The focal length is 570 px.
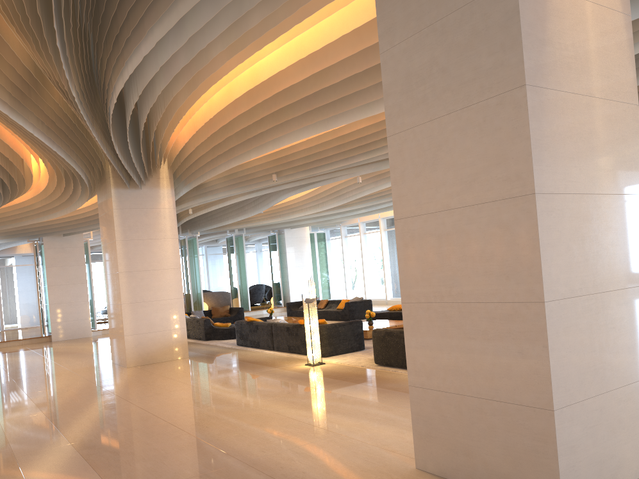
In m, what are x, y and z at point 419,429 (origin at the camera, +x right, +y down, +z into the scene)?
(0.74, 1.41, 4.11)

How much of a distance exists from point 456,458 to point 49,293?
18.4 meters

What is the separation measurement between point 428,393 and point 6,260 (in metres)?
26.0

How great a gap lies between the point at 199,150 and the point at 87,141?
1802 mm

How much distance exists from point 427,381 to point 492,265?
1.05 metres

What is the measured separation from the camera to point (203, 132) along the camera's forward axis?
30.9ft

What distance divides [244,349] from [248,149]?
498 centimetres

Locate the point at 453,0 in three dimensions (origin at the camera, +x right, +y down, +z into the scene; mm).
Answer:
(860, -1527, 3704)

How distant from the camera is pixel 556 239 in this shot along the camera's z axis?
3.29 metres

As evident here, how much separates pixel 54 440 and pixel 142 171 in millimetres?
6270

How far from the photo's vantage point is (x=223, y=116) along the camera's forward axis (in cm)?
860

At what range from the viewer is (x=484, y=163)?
3529 millimetres

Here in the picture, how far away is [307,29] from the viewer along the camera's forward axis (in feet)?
20.8

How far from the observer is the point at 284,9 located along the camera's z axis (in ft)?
17.2

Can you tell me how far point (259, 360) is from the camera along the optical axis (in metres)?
10.5

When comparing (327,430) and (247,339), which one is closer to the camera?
(327,430)

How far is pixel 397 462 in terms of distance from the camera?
4.32 m

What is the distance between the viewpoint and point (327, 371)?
8702mm

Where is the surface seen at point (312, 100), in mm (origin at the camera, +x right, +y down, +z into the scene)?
(-89, -1813, 7539)

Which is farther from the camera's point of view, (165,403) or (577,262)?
(165,403)

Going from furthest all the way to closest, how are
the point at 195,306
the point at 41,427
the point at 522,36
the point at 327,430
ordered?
the point at 195,306
the point at 41,427
the point at 327,430
the point at 522,36

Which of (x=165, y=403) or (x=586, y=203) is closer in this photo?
(x=586, y=203)

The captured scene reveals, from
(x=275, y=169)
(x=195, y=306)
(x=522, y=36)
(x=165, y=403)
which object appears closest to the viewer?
(x=522, y=36)
